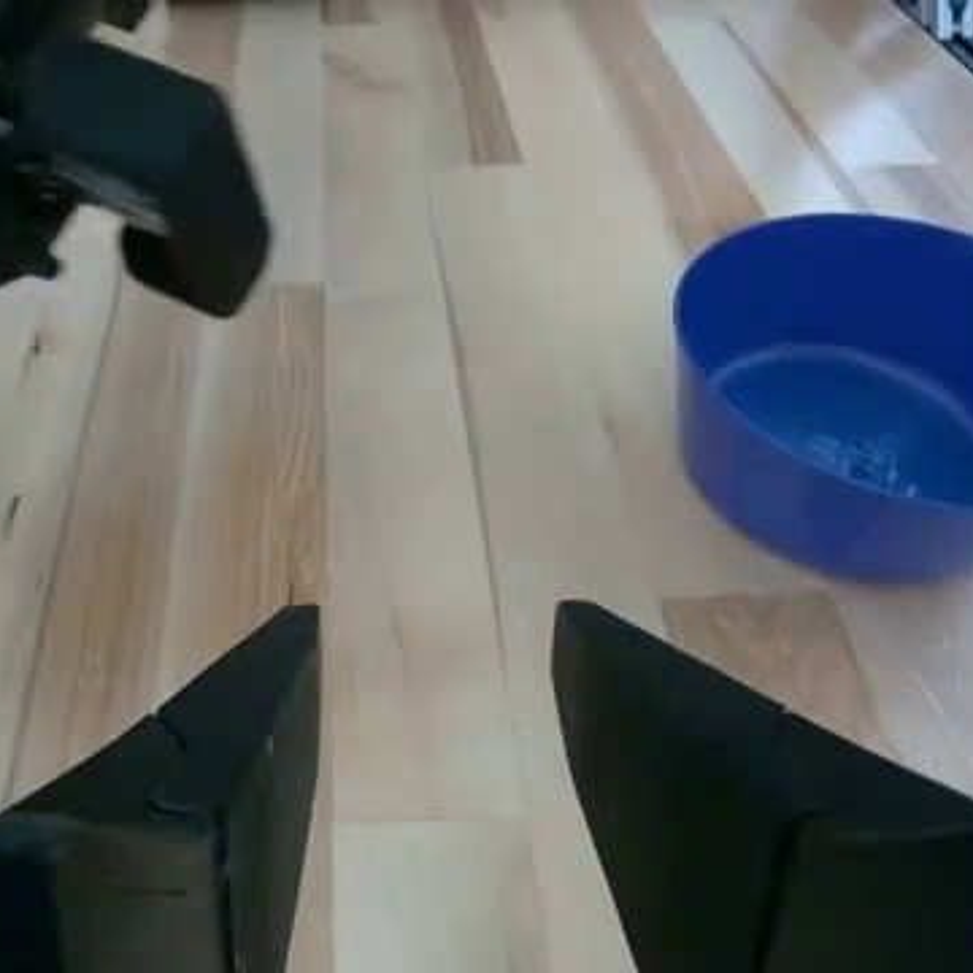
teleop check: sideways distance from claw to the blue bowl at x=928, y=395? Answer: 0.173 m right, approximately.
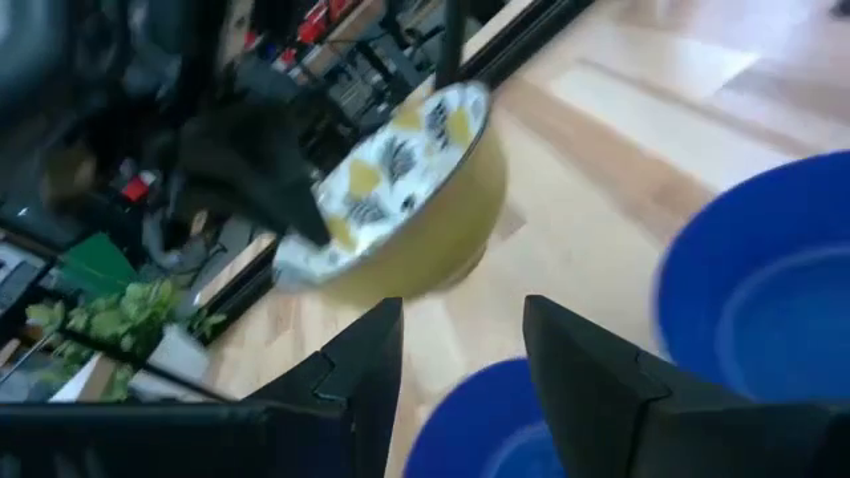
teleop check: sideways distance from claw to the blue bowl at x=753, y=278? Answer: 0.137 m right, approximately.
